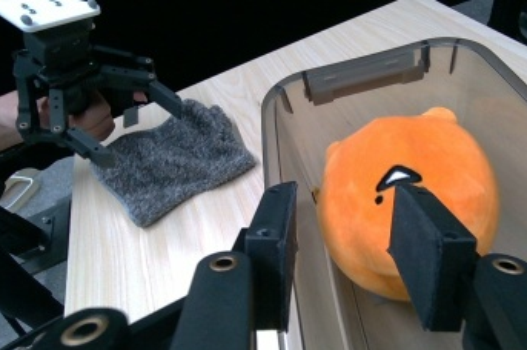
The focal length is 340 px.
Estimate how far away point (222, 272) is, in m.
0.066
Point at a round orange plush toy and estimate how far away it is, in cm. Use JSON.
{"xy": [417, 149], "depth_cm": 20.9}
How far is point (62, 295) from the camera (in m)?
1.107
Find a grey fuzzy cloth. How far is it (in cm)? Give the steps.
Pixel: (182, 157)
Endpoints: (114, 193), (232, 126)
Span in pixels = sqrt((232 - 114)**2 + (193 - 126)**2) = 136 px
Physical span ~ 14.9 cm
Distance from the camera = focal length * physical span / span in pixels = 340 * 14.9 / 136 = 37.2 cm
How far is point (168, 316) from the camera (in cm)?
6.5
